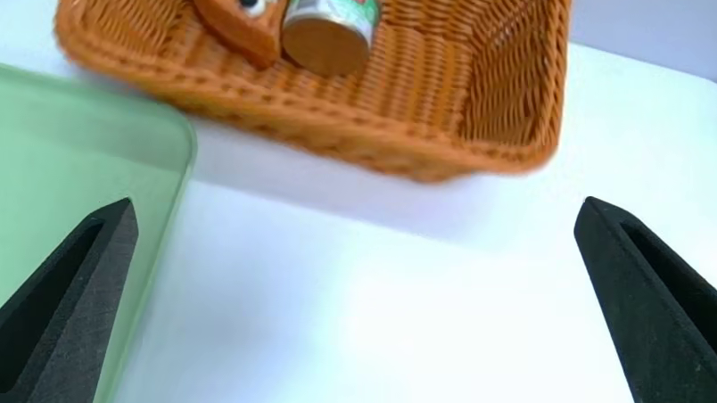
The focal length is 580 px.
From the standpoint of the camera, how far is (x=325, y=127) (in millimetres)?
322

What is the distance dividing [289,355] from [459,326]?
0.111m

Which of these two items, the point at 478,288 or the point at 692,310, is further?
the point at 478,288

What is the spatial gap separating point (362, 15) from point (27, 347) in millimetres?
347

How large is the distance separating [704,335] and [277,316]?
287 millimetres

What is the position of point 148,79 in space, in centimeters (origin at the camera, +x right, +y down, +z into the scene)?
(-11.6, -6.7, 31.3)

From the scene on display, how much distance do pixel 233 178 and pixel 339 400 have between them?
0.162 m

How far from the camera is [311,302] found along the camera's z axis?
36.1 centimetres

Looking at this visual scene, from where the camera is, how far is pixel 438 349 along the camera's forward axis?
0.364 metres

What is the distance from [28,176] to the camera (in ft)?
1.173

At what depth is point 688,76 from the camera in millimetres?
524

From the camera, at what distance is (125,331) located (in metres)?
0.327

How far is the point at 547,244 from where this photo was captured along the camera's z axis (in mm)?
417

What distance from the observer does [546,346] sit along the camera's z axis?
14.97 inches

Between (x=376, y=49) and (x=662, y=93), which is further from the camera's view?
(x=662, y=93)

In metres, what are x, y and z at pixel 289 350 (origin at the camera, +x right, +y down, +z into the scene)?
(-0.042, 0.091, 0.344)

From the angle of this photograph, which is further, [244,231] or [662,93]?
[662,93]

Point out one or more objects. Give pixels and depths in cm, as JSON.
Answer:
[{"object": "orange basket", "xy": [504, 154], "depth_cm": 33.2}, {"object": "can", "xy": [333, 22], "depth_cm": 38.1}]
